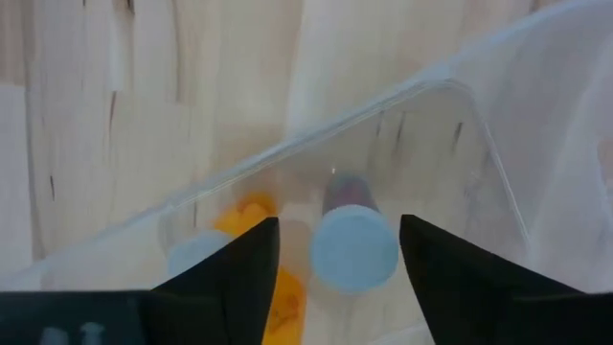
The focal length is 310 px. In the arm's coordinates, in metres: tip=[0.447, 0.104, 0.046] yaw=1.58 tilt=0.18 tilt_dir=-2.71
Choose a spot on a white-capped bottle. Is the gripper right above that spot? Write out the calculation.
White-capped bottle: pixel (353, 246)
Where the gripper would land: (338, 229)
Offset right in the picture ~ 0.004 m
Offset up in the picture ~ 0.004 m
Picture right, in the arm's axes = (cos(yaw), sin(yaw)) = (cos(1.58), sin(1.58)) = (-0.009, 1.000)
Picture up, in the arm's axes = (-sin(yaw), cos(yaw)) = (-1.000, -0.009)
Move = offset right * picture right + offset up * picture up = 0.004 * (-0.009, 1.000) + 0.004 * (-1.000, -0.009) = (-0.004, 0.004) m
Target = tip + move = (0.447, 0.104) + (-0.004, 0.004) = (0.443, 0.108) m
Length of the move = sqrt((-0.004)**2 + 0.004**2) = 0.006 m
Lined up (within 0.02 m)? 0.006 < 0.02, so yes
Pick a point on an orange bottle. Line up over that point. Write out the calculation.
Orange bottle: pixel (251, 215)
Where the gripper would land: (338, 229)
Offset right in the picture ~ -0.040 m
Offset up in the picture ~ -0.006 m (as if seen from straight overhead; perspective puts the point's pixel above the landing spot)
Picture right, in the arm's axes = (cos(yaw), sin(yaw)) = (cos(1.58), sin(1.58)) = (-0.009, 1.000)
Picture up, in the arm's axes = (-sin(yaw), cos(yaw)) = (-1.000, -0.009)
Move = offset right * picture right + offset up * picture up = -0.040 * (-0.009, 1.000) + (-0.006) * (-1.000, -0.009) = (0.006, -0.040) m
Target = tip + move = (0.447, 0.104) + (0.006, -0.040) = (0.453, 0.064) m
Length of the move = sqrt(0.006**2 + (-0.040)**2) = 0.040 m
Already lined up (within 0.02 m)? 0.040 >= 0.02, so no
